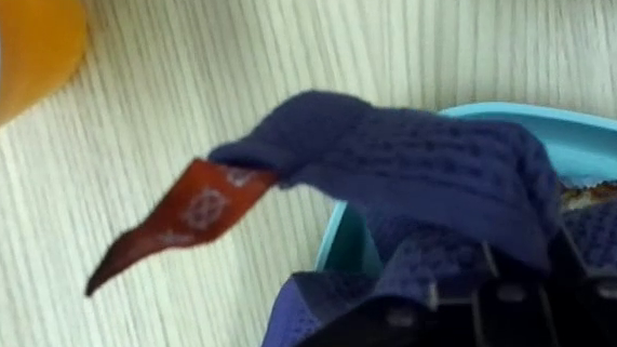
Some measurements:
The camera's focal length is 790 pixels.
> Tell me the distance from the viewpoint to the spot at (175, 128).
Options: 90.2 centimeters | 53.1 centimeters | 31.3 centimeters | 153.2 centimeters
31.3 centimeters
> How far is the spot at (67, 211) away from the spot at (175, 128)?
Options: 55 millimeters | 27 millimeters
55 millimeters
